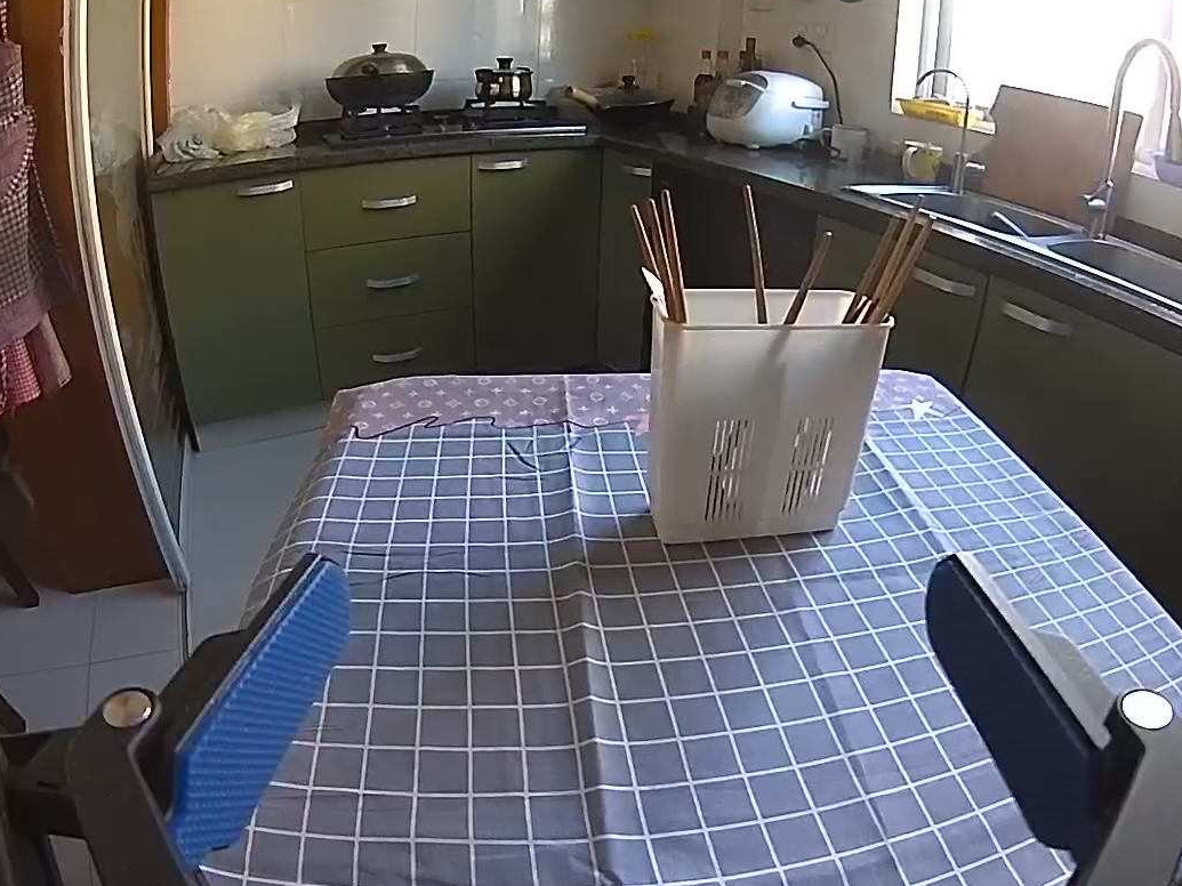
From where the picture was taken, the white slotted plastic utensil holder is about 0.419 m away.
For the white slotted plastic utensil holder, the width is 0.139 m.
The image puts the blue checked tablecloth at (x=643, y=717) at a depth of 0.327 m.
